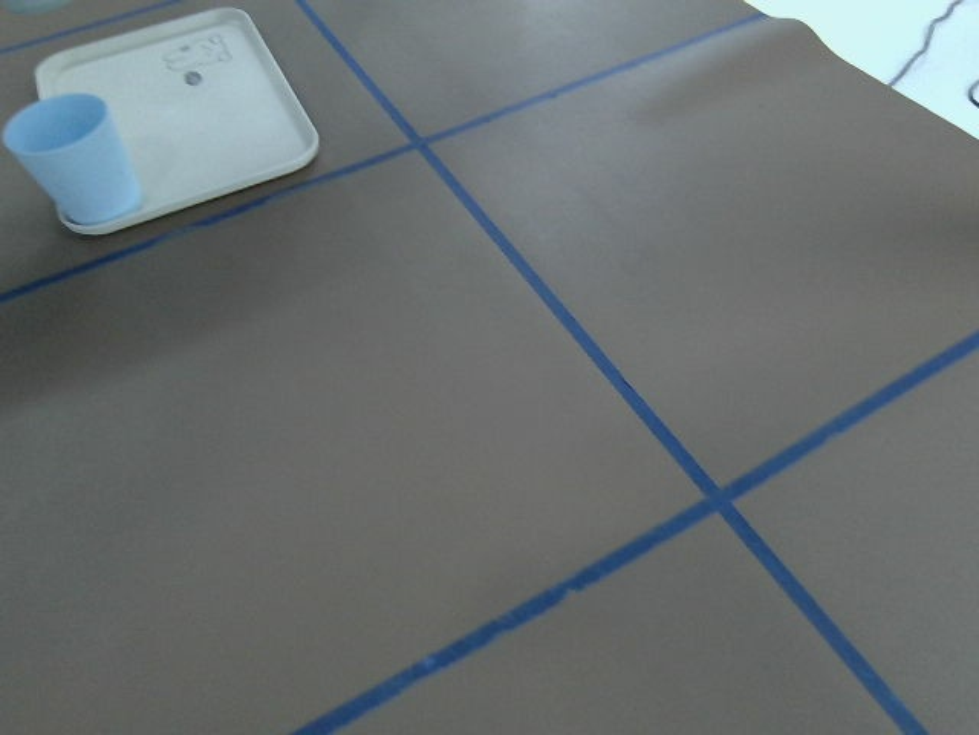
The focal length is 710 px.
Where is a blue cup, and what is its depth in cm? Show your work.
Pixel: (63, 138)
Opposite edges: (45, 100), (97, 223)
Size in pixels = √((97 - 45)² + (223 - 100)²) = 134 px
Real size ≈ 9.9 cm
Depth = focal length · real size / size in pixels = 710 · 9.9 / 134 = 52.5 cm
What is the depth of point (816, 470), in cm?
41.4
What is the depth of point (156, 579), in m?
0.395
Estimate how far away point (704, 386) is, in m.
0.454
